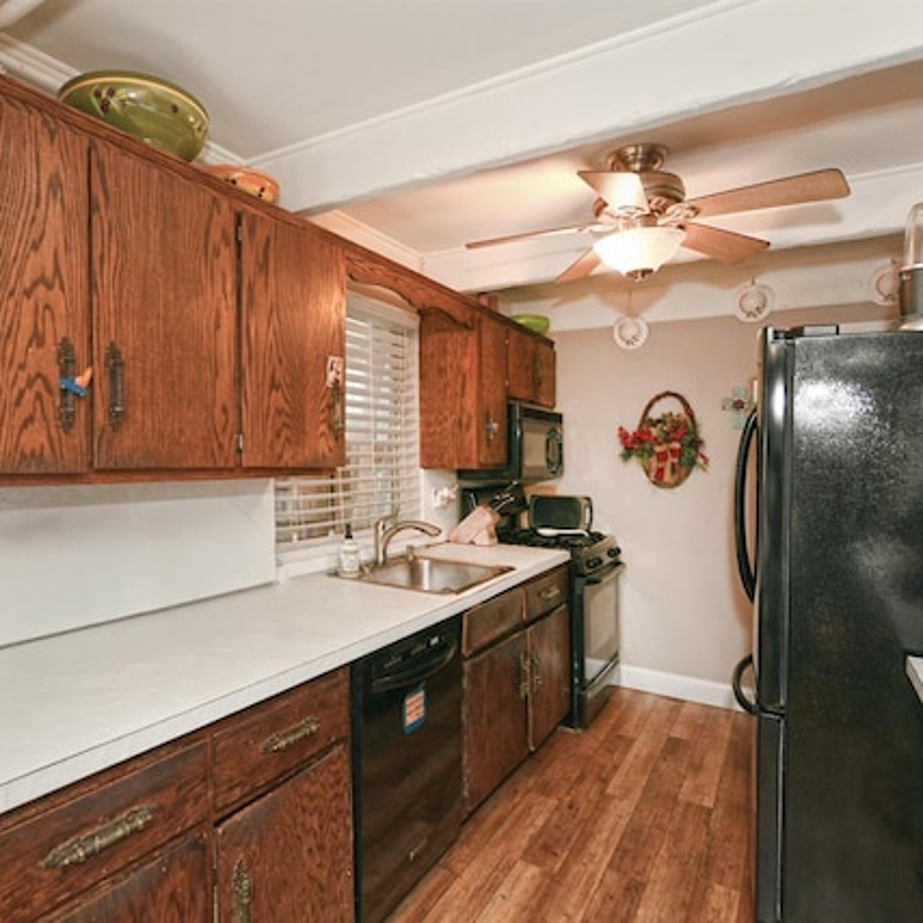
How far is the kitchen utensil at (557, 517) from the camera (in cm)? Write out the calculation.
Opposite edges: (528, 514), (593, 514)
True span ≈ 38.1 cm
Span in pixels = 593 − 528 = 65 px
Focal length ≈ 630 px
Depth = focal length × true span ÷ span in pixels = 630 × 38.1 ÷ 65 = 369.3 cm
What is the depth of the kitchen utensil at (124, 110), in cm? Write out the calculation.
Opposite edges: (67, 80), (204, 147)
True span ≈ 37.6 cm
Span in pixels = √((204 − 67)² + (147 − 80)²) = 153 px
Depth = focal length × true span ÷ span in pixels = 630 × 37.6 ÷ 153 = 154.8 cm
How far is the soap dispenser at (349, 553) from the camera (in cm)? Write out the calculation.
Opposite edges: (350, 524), (348, 577)
True span ≈ 21.5 cm
Span in pixels = √((350 − 348)² + (577 − 524)²) = 53 px
Depth = focal length × true span ÷ span in pixels = 630 × 21.5 ÷ 53 = 255.6 cm
